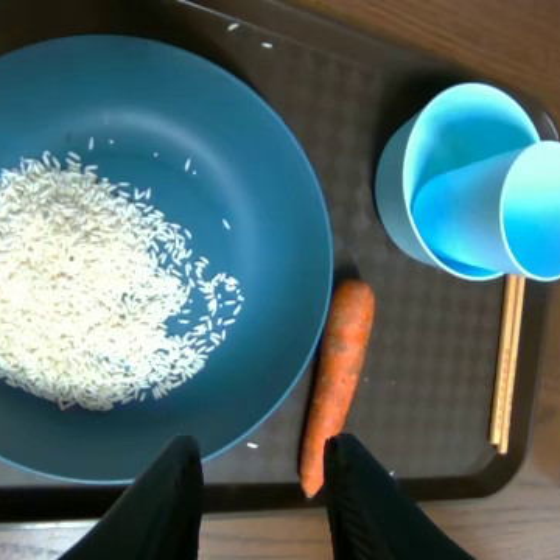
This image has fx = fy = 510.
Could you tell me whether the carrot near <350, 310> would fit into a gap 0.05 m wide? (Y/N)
Y

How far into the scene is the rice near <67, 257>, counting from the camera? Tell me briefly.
Somewhere near 0.254 m.

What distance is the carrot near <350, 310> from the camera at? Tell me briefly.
Roughly 0.302 m.

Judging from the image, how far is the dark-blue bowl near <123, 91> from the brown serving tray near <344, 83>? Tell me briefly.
That's roughly 0.146 m.

